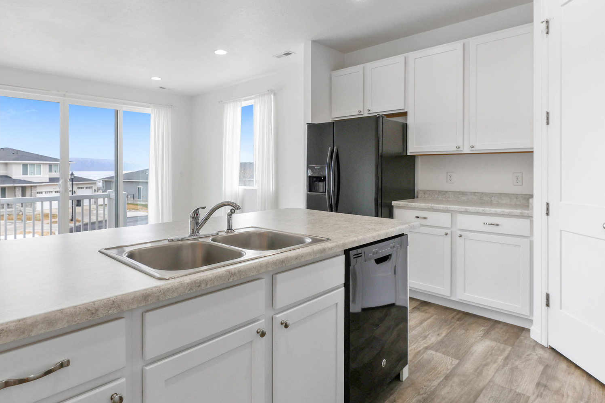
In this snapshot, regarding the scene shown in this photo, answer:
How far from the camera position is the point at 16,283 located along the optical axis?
2.98 feet

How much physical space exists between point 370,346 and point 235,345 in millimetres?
859

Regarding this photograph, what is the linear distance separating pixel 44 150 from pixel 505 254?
18.4ft

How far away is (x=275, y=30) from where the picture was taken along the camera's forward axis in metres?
3.48

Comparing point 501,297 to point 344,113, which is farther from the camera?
point 344,113

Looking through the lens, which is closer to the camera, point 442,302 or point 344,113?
point 442,302

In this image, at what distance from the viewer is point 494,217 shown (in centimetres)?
291

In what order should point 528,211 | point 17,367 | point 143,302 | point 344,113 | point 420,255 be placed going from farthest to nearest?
point 344,113 → point 420,255 → point 528,211 → point 143,302 → point 17,367

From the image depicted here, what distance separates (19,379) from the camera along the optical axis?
71cm

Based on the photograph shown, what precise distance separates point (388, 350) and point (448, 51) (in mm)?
2591

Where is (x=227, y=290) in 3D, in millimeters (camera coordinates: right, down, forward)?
(-244, 282, 1138)

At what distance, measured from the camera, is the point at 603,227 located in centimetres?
205

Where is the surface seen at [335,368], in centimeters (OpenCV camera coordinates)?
(13, 72, 161)

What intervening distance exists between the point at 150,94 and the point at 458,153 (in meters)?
4.91

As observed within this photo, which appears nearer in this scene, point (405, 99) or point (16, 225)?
point (405, 99)

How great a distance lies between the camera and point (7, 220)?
4.51 m

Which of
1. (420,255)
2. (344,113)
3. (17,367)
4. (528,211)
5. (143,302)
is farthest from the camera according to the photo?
(344,113)

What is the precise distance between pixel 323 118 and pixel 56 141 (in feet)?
12.6

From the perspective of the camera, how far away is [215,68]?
470 cm

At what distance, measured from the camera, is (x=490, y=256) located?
2.96 meters

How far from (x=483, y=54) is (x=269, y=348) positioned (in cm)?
295

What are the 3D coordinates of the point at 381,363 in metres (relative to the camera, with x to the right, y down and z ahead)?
(0.39, 0.82, 1.90)

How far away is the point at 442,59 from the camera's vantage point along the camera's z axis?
128 inches
